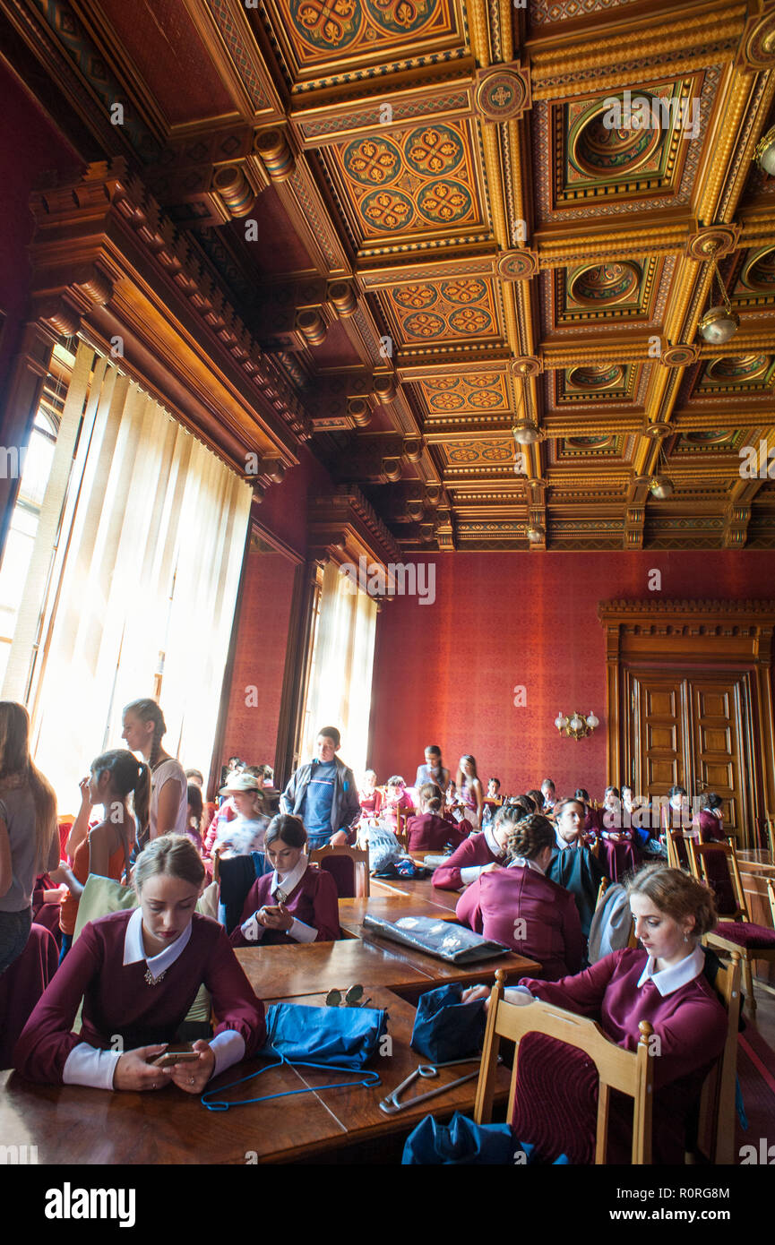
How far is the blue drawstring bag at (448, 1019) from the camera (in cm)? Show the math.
Edge pixels: (448, 984), (448, 1062)
Physical size ≈ 20.3 cm
Size in pixels = 1062 − 984 = 78 px
Focal length ≈ 650 px
Distance from the camera = focal length × physical size ÷ size in pixels = 650 × 20.3 ÷ 78 = 169.2 cm
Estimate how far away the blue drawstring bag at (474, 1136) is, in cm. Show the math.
Edge pixels: (404, 1145), (532, 1145)
Physical size ≈ 26.1 cm
Size in pixels = 532 − 404 = 128 px
Distance from the camera = focal length × physical size ÷ size in pixels = 650 × 26.1 ÷ 128 = 132.5 cm
